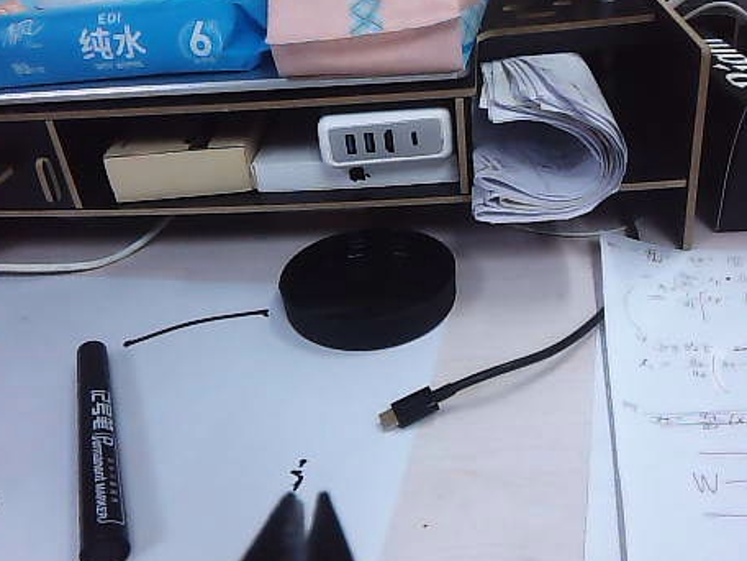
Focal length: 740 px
How far apart sideways are the gripper tips and the marker seen at <99, 453>, and in what direction?
11.4 centimeters to the left.
does the round black puck seen at <367, 287> fall within 10 centimeters of gripper tips
No.
